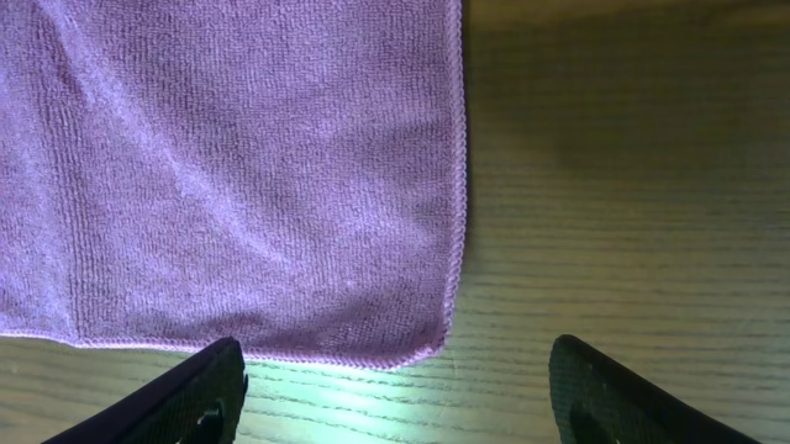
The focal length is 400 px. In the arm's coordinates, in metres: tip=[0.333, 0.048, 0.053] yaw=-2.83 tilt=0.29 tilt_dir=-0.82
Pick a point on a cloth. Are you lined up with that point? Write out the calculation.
Cloth: pixel (231, 131)
Where the gripper would land: (410, 289)
Offset right in the image ≈ -0.069 m
Offset up in the image ≈ 0.058 m
Image right, in the arm's axes = (cos(yaw), sin(yaw)) = (cos(-2.83), sin(-2.83)) = (-0.952, -0.307)
Image up, in the arm's axes = (-sin(yaw), cos(yaw)) = (0.307, -0.952)
Move = offset right × image right + offset up × image up = -0.069 × (-0.952, -0.307) + 0.058 × (0.307, -0.952) = (0.083, -0.034) m
Target = tip + move = (0.333, 0.048) + (0.083, -0.034) = (0.416, 0.014) m
Distance to move = √(0.083² + (-0.034)²) = 0.090 m
Lined up (within 0.02 m)? 0.090 ≥ 0.02, so no
